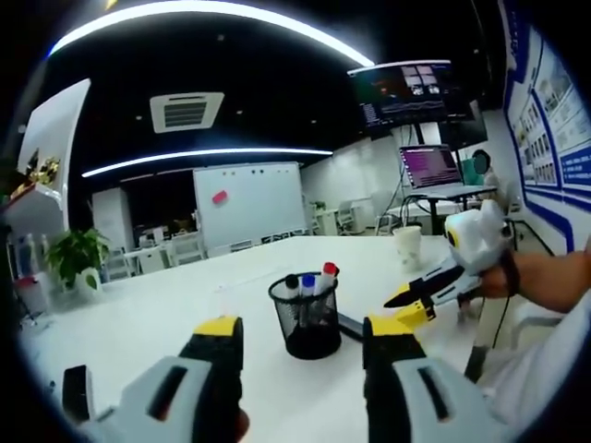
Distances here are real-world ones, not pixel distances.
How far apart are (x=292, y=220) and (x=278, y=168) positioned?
0.454 m

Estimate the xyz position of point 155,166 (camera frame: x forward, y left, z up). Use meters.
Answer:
(3.918, 3.938, 1.553)

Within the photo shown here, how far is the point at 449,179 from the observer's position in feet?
2.447

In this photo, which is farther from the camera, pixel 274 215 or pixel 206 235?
pixel 274 215

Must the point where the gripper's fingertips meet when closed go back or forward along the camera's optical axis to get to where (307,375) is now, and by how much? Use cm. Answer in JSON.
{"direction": "forward", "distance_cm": 5.5}

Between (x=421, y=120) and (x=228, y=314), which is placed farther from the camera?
(x=421, y=120)

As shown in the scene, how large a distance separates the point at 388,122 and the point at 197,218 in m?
1.306

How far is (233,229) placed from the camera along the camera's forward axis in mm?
1358

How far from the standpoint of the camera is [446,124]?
3.932ft

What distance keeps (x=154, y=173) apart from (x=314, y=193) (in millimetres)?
5093

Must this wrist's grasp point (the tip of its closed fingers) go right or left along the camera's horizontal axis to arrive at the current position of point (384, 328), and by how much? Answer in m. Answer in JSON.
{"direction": "right", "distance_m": 0.041}

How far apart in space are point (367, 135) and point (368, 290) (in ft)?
17.871

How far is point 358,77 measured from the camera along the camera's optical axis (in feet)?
2.415

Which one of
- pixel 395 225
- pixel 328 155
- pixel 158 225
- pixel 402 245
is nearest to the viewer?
pixel 402 245

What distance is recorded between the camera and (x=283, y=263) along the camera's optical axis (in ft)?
2.367

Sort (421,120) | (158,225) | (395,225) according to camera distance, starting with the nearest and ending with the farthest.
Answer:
(421,120), (395,225), (158,225)

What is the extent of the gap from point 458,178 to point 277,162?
134.8 centimetres

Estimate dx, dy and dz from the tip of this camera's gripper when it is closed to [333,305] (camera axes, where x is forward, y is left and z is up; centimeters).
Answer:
(9.6, -4.0, -4.8)

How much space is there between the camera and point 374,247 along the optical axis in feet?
2.286

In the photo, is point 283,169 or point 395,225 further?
point 395,225

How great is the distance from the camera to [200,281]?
620mm

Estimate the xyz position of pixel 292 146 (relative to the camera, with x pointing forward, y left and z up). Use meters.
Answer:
(5.093, 0.291, 2.180)

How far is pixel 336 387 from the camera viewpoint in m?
0.153

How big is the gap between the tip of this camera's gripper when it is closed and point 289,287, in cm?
5.9

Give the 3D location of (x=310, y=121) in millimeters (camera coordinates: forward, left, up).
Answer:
(3778, -173, 2233)

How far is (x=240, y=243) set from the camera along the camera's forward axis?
1.493 metres

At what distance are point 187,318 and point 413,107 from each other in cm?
114.9
